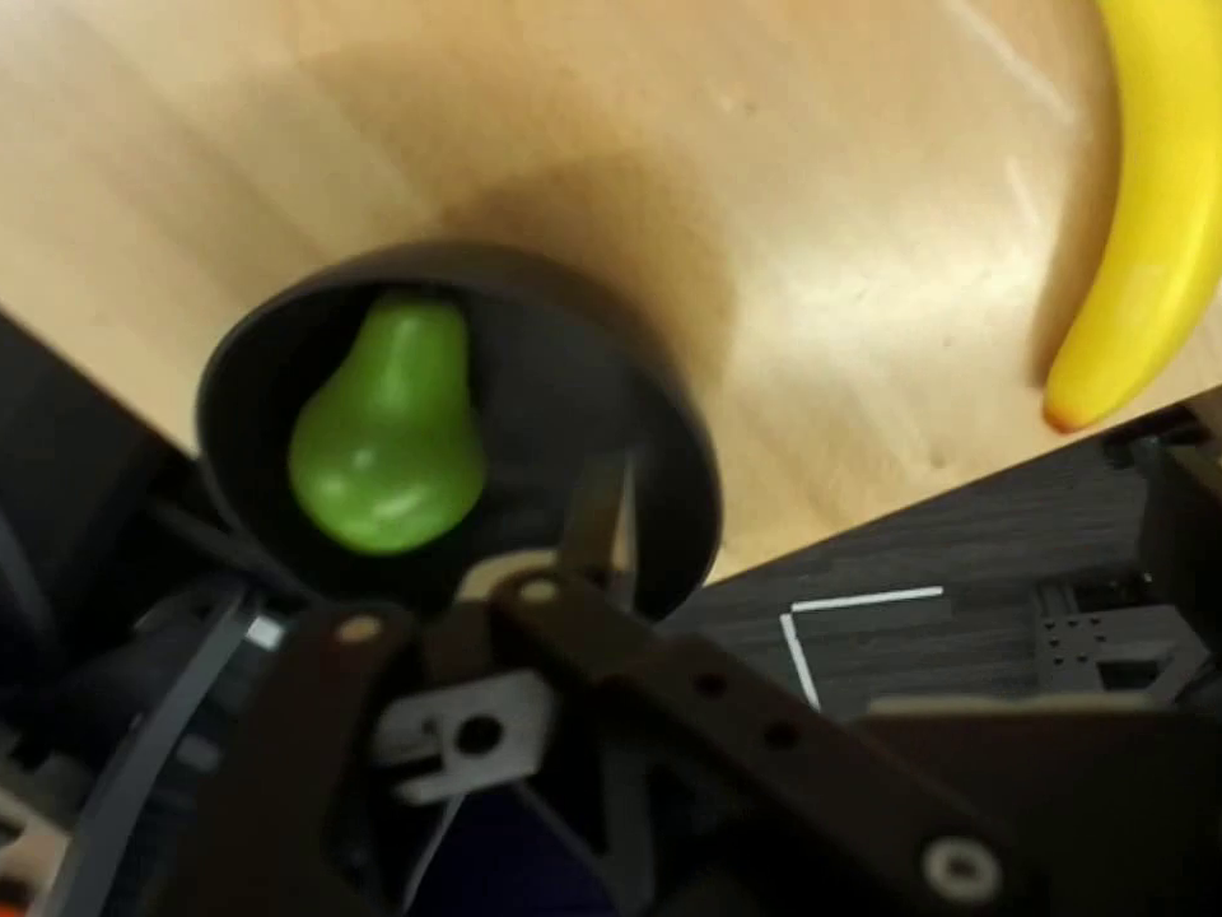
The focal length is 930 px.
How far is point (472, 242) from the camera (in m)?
0.301
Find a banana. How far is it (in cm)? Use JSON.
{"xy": [1185, 42], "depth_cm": 24.1}
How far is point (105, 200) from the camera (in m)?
0.316
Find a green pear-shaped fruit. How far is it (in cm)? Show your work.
Location: (387, 466)
Endpoints: (366, 318), (398, 553)
Apparent span = √((398 − 366)² + (553 − 318)²) = 237 px
Actual span ≈ 8.1 cm
Distance from the camera = focal length × actual span ÷ apparent span = 930 × 8.1 ÷ 237 = 31.8 cm
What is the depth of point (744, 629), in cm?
179.2
